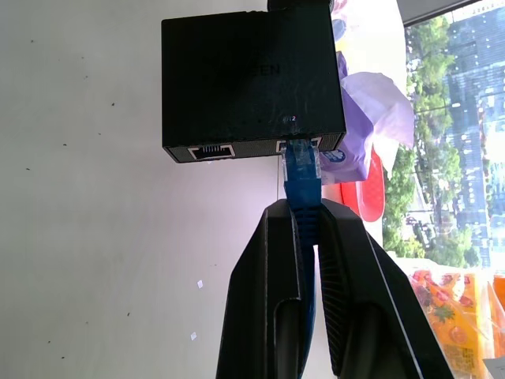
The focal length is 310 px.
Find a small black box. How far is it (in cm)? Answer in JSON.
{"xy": [251, 84], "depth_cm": 9.3}
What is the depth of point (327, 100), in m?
0.090
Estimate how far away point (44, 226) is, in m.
0.135
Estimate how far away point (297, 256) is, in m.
0.070
